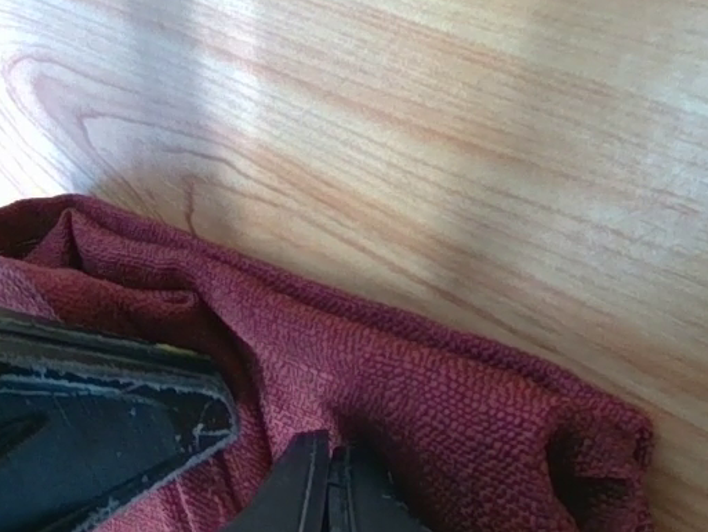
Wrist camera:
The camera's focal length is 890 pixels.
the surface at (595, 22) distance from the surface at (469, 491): 6 cm
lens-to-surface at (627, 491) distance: 10 cm
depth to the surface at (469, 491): 11 cm
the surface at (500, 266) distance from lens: 11 cm
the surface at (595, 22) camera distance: 9 cm
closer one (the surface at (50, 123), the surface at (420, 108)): the surface at (420, 108)
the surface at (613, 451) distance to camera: 10 cm
